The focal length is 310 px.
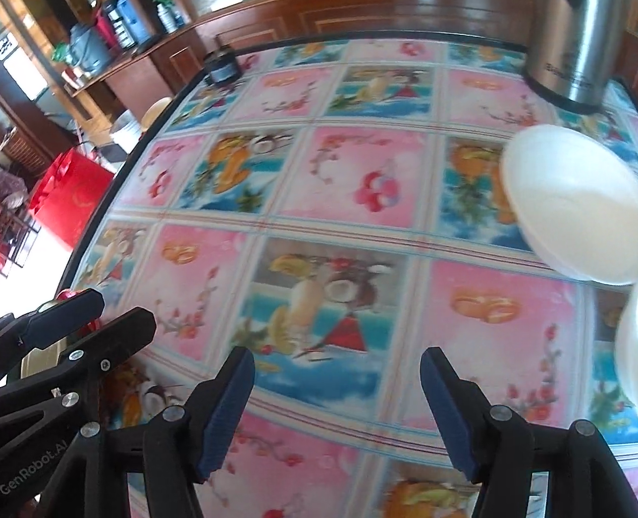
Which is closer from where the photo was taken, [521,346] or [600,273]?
[600,273]

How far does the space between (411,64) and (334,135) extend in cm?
18.2

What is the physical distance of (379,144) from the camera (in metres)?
0.30

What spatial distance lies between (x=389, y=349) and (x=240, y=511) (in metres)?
0.17

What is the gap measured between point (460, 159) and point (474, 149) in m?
0.02

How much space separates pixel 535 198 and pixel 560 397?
16.2cm

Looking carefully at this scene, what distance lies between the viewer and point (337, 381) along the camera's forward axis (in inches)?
8.02

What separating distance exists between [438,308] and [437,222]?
73mm

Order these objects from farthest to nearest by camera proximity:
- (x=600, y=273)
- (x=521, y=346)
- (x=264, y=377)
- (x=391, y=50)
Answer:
(x=391, y=50) → (x=264, y=377) → (x=521, y=346) → (x=600, y=273)

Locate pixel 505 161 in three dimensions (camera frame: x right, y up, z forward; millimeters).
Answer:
(134, 72, 189)

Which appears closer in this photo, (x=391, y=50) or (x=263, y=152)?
(x=263, y=152)

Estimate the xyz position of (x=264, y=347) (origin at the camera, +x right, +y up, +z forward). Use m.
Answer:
(-0.042, -0.067, 0.229)

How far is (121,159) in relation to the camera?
187.6 cm

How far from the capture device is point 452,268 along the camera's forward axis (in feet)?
0.72

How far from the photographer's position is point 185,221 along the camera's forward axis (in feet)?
1.04

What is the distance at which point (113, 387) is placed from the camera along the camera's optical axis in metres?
0.25

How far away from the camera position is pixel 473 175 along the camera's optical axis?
0.826ft

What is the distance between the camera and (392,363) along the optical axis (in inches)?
7.85

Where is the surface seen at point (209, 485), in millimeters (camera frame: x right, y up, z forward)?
(-89, -175, 185)

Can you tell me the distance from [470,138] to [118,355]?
33.2 cm

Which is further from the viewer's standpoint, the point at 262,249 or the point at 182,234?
the point at 182,234

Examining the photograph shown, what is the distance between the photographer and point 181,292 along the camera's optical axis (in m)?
0.28

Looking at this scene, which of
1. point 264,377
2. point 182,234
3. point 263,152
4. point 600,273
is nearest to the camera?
point 600,273
